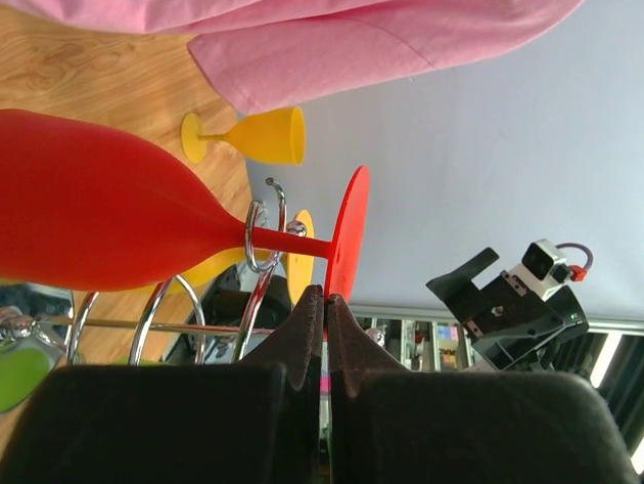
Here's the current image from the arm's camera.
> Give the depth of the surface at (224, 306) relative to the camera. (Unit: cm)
67.0 cm
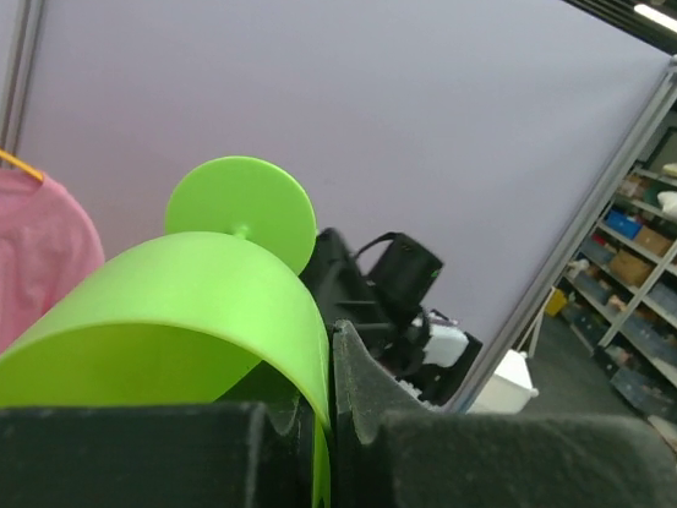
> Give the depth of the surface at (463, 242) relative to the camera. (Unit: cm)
90.3 cm
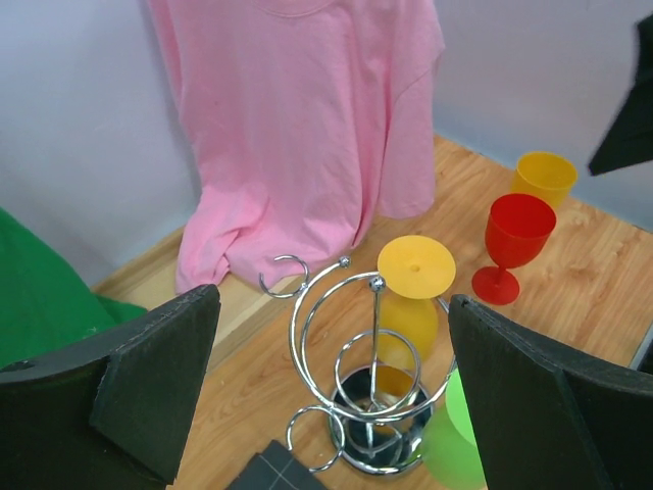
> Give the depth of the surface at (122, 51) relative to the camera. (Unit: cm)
55.8 cm
